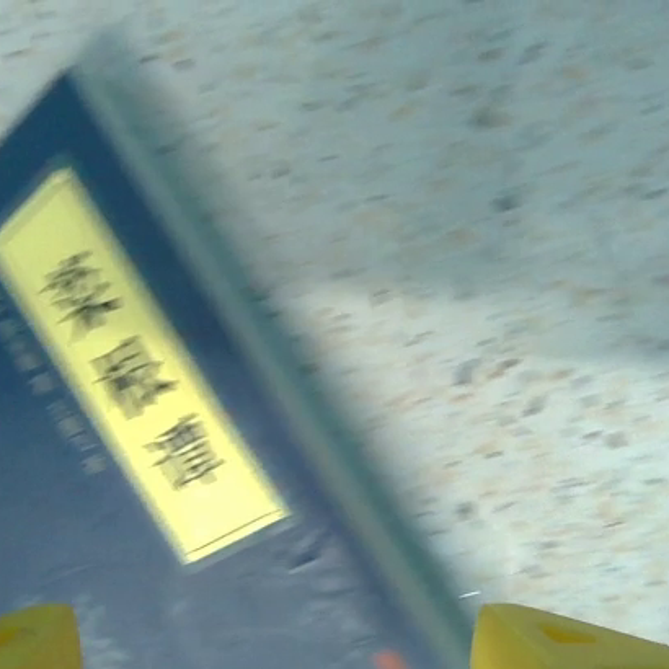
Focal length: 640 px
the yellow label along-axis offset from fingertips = 7 cm
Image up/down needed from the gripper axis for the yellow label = Up
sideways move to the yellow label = Left by 4 cm
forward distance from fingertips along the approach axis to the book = 7 cm
